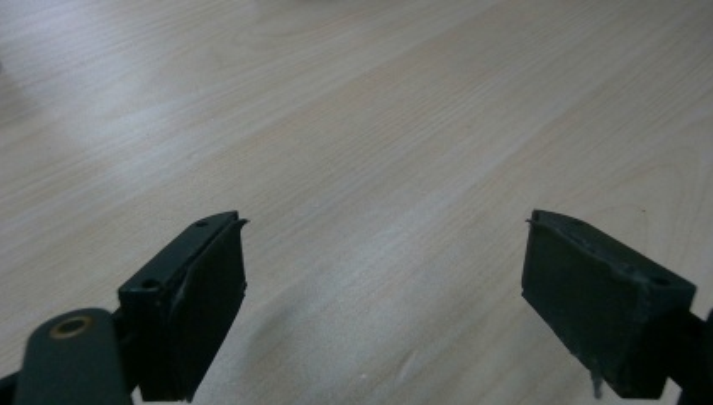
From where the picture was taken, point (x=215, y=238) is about 79 mm away.
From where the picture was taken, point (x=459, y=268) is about 121 mm away.
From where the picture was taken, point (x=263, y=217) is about 133 mm away.
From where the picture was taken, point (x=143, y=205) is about 136 mm away.
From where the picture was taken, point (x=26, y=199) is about 138 mm away.
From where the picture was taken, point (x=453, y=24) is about 208 mm away.
